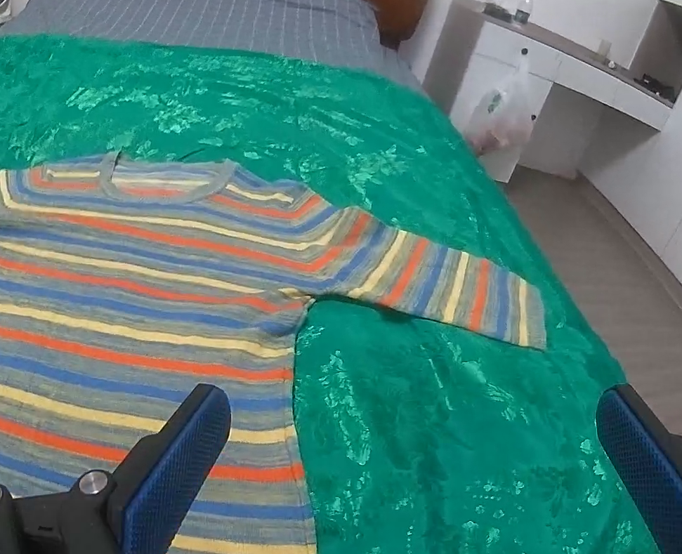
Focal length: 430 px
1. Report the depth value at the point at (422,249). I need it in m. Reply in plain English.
The depth of the point at (422,249) is 0.486 m.
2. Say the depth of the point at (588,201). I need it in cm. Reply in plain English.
The range from the camera to the point at (588,201) is 221.6 cm.
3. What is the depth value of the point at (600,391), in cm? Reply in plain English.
The distance from the camera to the point at (600,391) is 36.0 cm.
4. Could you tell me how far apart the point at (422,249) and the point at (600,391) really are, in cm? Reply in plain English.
The direct distance between the point at (422,249) and the point at (600,391) works out to 25.0 cm.
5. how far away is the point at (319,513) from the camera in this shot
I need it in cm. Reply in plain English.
From where the picture was taken, the point at (319,513) is about 25.1 cm away.
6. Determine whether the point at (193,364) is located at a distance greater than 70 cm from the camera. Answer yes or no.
no
